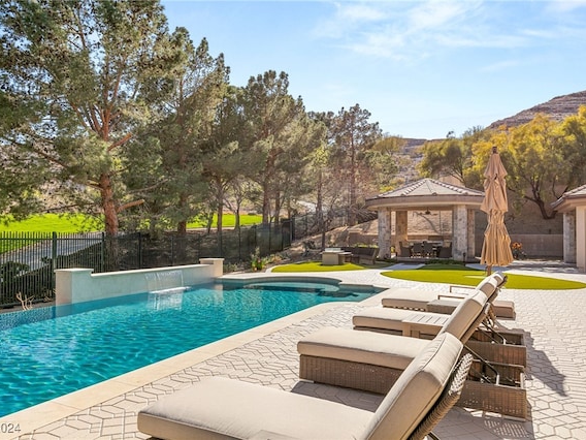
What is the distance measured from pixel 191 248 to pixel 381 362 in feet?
57.6

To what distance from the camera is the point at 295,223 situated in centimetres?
3123

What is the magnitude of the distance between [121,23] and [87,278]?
9132mm

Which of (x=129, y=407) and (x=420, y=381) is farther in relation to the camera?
(x=129, y=407)

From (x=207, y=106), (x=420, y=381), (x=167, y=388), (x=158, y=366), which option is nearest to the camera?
(x=420, y=381)

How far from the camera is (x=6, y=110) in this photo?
13.0m

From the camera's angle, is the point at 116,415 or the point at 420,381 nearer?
the point at 420,381

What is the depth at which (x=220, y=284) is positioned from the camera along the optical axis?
50.0 ft

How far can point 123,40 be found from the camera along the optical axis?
50.2 feet

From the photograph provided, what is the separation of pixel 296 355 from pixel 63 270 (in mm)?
8247

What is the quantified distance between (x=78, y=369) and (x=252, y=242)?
60.1ft

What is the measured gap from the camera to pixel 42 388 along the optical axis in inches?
204

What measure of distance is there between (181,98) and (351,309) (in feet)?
52.2

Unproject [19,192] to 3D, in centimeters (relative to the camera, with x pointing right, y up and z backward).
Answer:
(-919, 92, -1420)

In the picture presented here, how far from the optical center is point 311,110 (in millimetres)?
38098

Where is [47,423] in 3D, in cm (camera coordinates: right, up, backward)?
(-205, -170, -354)

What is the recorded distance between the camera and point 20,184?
14.0m

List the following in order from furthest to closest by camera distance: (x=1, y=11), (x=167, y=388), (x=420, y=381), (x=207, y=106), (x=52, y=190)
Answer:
(x=207, y=106)
(x=52, y=190)
(x=1, y=11)
(x=167, y=388)
(x=420, y=381)

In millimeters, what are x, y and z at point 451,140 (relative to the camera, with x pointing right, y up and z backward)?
(15746, 7849, -42195)

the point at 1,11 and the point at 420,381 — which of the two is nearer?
the point at 420,381

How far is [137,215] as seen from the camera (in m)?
19.2

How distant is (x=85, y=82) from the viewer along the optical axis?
46.3 ft

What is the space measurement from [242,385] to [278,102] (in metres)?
24.2
